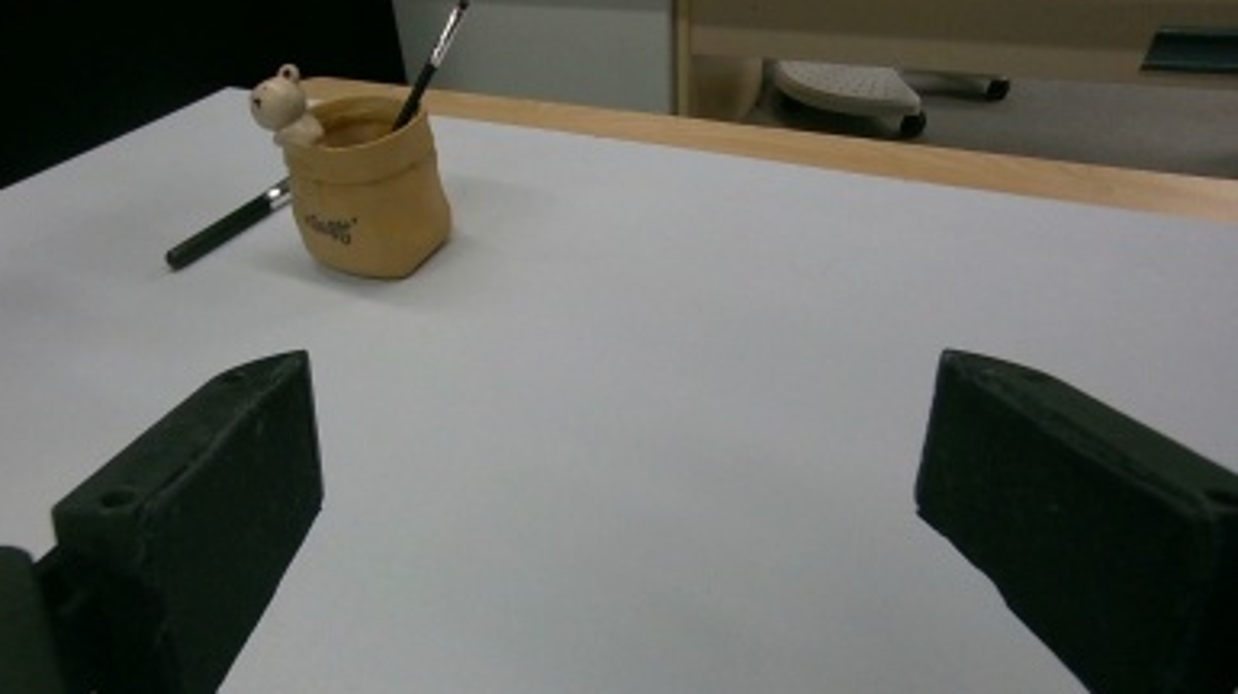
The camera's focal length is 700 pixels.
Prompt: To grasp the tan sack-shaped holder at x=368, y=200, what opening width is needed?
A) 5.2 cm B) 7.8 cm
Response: B

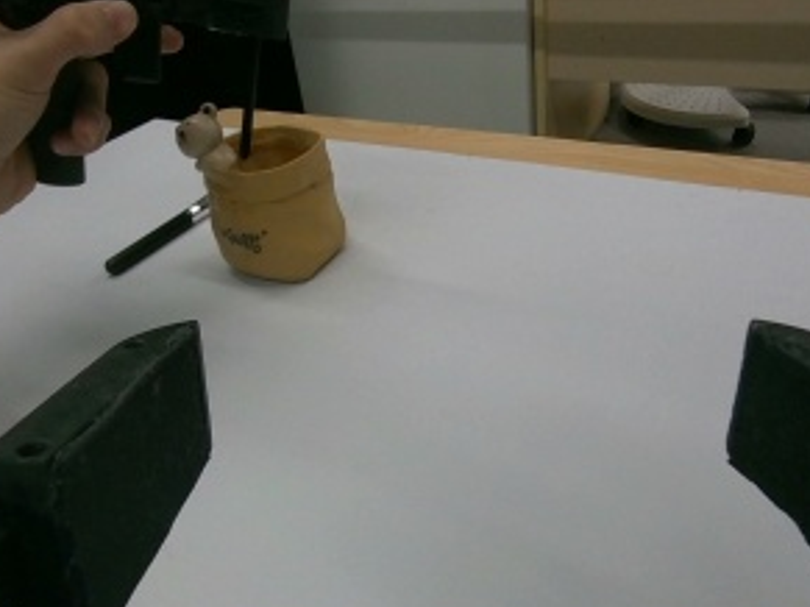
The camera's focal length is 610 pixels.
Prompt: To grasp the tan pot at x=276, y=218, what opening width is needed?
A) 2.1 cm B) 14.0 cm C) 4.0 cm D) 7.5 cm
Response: D

